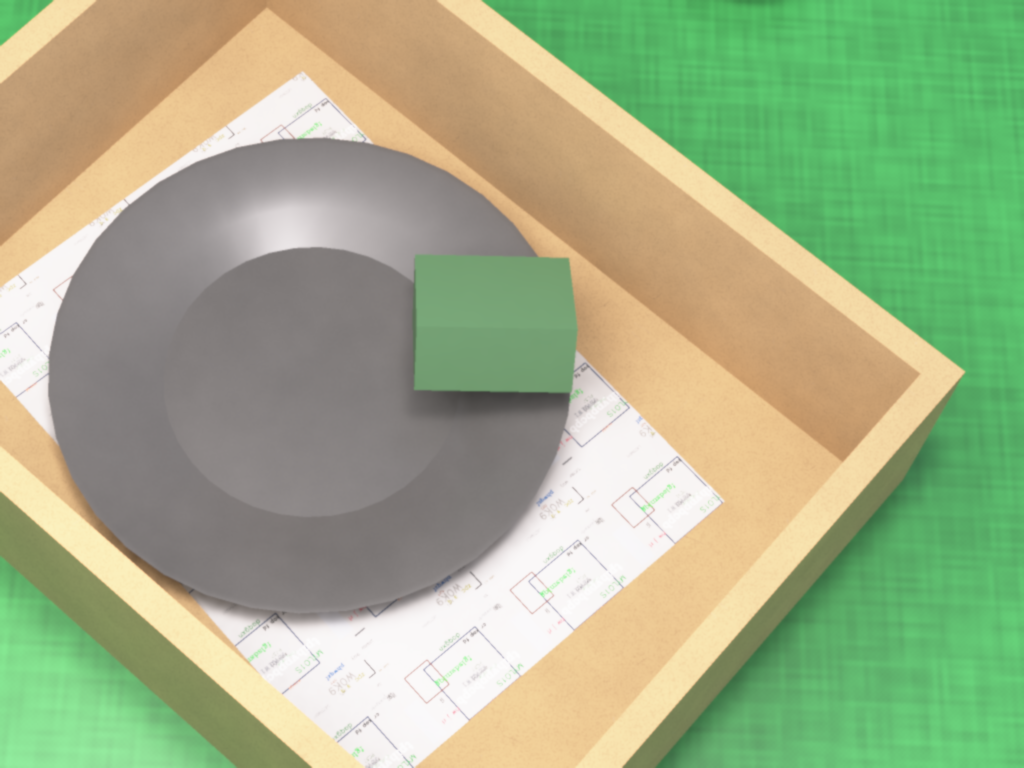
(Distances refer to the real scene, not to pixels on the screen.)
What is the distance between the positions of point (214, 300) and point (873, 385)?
1.005 ft

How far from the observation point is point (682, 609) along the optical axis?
3.350ft

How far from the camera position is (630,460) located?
1049mm

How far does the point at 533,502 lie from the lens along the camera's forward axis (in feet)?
3.40

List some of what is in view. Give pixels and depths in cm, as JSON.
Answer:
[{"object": "block", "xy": [493, 323], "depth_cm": 99.0}]

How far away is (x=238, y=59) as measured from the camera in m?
1.12

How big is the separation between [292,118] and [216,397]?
0.15 metres

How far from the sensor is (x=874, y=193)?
3.666 ft

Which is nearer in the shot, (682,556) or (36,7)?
(682,556)

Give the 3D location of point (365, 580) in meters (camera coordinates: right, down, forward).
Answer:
(-0.064, 0.086, 1.000)

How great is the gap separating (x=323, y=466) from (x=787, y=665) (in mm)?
225

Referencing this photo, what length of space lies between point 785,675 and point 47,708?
0.32 meters

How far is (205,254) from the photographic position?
1070 millimetres

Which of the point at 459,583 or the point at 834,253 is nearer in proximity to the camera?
the point at 459,583

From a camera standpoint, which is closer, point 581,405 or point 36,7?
point 581,405

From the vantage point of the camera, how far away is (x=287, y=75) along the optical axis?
3.679 feet

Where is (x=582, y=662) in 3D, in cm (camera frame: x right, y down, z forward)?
(3.1, 12.2, 100.8)

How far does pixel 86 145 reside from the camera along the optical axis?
1078 mm
